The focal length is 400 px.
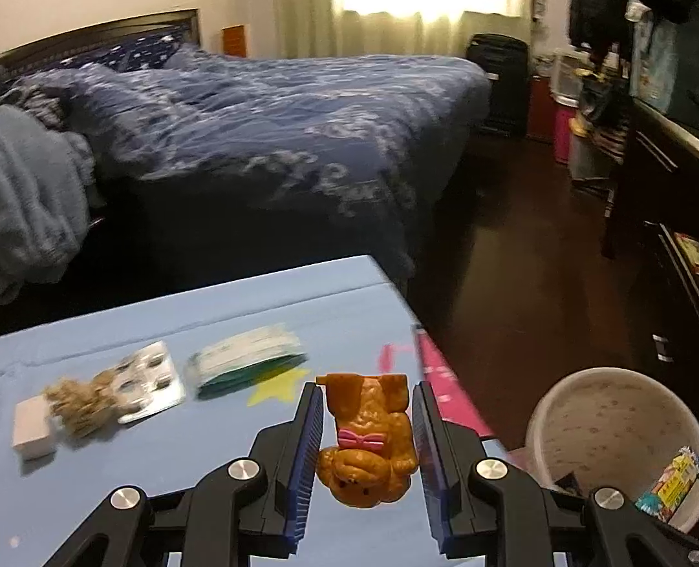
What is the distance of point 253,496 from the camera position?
2.72 inches

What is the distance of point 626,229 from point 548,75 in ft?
5.65

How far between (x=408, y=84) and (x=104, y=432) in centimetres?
92.5

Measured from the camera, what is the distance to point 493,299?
1.12m

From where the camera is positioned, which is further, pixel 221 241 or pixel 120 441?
pixel 221 241

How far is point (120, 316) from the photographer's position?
0.36 meters

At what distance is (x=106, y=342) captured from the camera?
32.9 cm

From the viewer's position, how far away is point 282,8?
9.036 ft

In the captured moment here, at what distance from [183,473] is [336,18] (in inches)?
131.33

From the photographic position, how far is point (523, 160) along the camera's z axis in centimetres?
215.7

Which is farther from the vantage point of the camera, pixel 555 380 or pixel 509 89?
pixel 509 89

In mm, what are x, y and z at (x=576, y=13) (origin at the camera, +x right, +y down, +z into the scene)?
(908, -1113, 1137)

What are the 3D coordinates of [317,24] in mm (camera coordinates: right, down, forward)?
(-280, -2136, 2763)

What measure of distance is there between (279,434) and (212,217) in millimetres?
648

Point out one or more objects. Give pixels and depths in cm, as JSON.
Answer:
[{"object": "bed", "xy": [268, 140], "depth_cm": 61.9}]

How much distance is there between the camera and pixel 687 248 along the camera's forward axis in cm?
66.0

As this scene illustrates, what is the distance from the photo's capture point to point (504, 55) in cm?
216.3

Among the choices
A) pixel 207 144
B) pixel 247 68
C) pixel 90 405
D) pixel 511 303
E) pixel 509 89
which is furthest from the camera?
pixel 509 89
